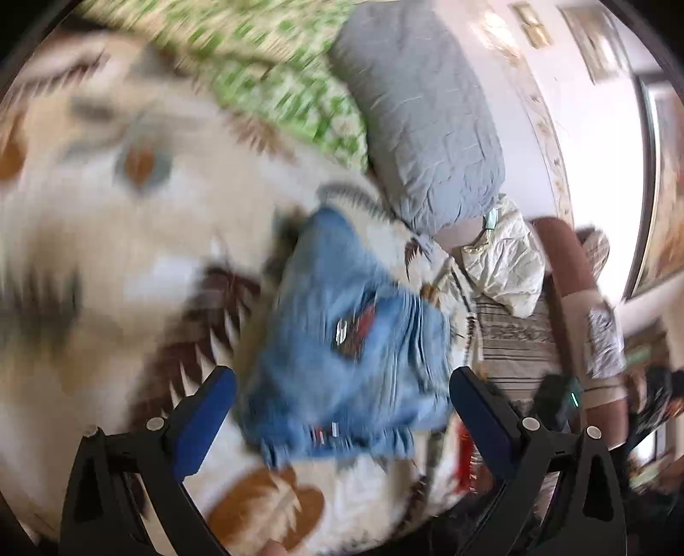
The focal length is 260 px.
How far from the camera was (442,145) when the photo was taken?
17.00 inches

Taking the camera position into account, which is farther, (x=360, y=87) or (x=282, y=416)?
(x=360, y=87)

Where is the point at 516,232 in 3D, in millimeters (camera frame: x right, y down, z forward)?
(606, -208, 739)

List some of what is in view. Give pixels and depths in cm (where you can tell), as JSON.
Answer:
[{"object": "grey pillow", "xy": [428, 120], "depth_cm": 40.0}, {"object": "leaf-patterned blanket", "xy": [128, 257], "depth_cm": 14.3}, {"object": "folded blue denim pants", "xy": [342, 342]}, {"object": "striped shirt", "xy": [513, 342], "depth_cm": 69.8}, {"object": "green-patterned cloth", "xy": [291, 86], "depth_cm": 30.3}]

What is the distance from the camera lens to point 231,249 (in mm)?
220

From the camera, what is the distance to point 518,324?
0.734m

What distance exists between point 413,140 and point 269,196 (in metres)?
0.302

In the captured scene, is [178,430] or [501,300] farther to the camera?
[501,300]

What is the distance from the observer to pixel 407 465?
0.307 metres

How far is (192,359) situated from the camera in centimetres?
16.4

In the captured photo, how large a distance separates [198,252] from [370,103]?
39.4 centimetres

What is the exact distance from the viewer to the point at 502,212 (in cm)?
75.8

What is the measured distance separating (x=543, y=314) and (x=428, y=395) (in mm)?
806

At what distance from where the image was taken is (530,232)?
0.780 metres

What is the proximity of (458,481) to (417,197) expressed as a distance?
583 millimetres

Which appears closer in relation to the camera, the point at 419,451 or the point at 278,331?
the point at 278,331

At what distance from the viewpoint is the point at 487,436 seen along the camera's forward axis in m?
0.072

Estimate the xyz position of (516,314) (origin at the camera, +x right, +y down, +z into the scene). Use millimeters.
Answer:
(595, 70, 743)
